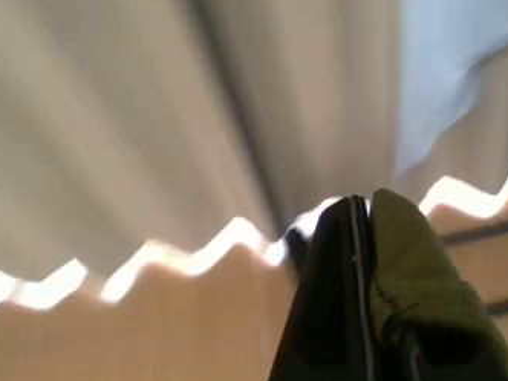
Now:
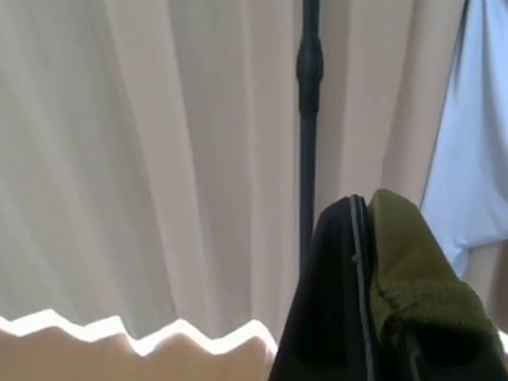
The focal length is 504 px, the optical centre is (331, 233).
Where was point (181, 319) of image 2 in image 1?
[149, 240]
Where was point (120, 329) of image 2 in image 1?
[83, 272]
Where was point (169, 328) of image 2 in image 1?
[137, 256]
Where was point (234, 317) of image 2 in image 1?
[204, 225]
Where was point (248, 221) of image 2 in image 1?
[172, 102]
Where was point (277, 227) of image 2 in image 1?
[211, 100]
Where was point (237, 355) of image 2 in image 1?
[223, 269]
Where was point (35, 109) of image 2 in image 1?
out of view
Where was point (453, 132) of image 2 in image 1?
out of view
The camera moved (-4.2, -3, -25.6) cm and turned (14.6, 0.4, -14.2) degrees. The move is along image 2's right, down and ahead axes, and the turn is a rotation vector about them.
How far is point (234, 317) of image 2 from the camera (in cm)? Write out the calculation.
Match in image 1: (204, 225)
Lens distortion: small
With the camera's turn undone = (204, 225) rotated by (-14.6, -0.4, 14.2) degrees = (187, 322)
Parallax in x = 187 - 234 = -47 px
Pixels from centre = 187 - 331 = -144 px
Depth = (focal length × move right - pixels from centre × move ahead) / parallax = (504 × (-4.2) - (-144) × (-25.6)) / (-47) = (-2116.8 - 3686.4) / (-47) = -5803.2 / (-47) = 123.5 cm
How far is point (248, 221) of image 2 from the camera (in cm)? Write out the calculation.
Match in image 1: (172, 102)
Lens distortion: small
With the camera's turn undone = (172, 102) rotated by (-14.6, -0.4, 14.2) degrees = (195, 198)
Parallax in x = 195 - 248 = -53 px
Pixels from centre = 195 - 331 = -136 px
Depth = (focal length × move right - pixels from centre × move ahead) / parallax = (504 × (-4.2) - (-136) × (-25.6)) / (-53) = (-2116.8 - 3481.6) / (-53) = -5598.4 / (-53) = 105.6 cm
